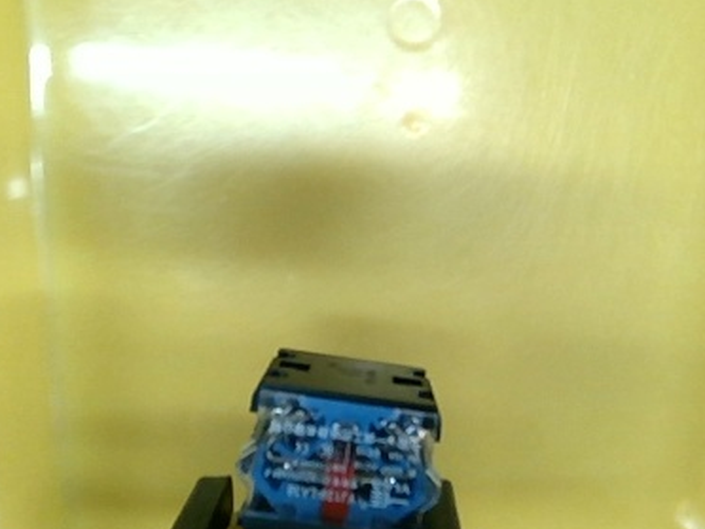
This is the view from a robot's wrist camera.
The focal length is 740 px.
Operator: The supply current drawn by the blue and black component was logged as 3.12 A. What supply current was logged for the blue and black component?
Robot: The logged supply current was 3.12 A.
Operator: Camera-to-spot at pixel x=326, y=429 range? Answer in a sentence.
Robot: I'd estimate 13.8 cm.
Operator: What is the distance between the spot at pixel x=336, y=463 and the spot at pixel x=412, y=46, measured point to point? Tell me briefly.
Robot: Roughly 12.7 cm.
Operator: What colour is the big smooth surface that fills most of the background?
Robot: Yellow
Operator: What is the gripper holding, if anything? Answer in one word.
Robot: Relay
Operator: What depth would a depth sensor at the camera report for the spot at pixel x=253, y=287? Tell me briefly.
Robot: Depth: 22.0 cm.
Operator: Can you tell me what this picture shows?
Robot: A gripper is holding a blue and black electrical component with a clear cover over a shiny yellow surface.
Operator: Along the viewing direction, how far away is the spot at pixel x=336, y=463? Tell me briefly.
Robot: Somewhere near 13.7 cm.
